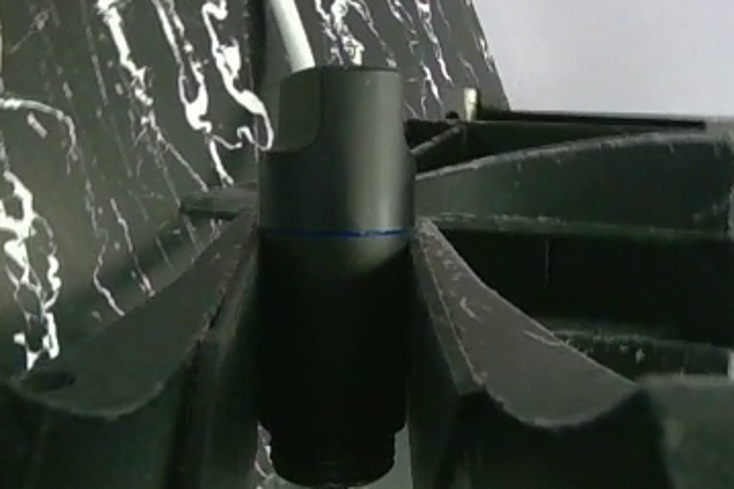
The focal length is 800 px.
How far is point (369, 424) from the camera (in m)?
0.119
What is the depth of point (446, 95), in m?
0.679
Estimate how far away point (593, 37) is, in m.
0.802
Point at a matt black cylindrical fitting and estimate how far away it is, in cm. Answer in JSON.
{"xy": [336, 168], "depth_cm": 11.8}
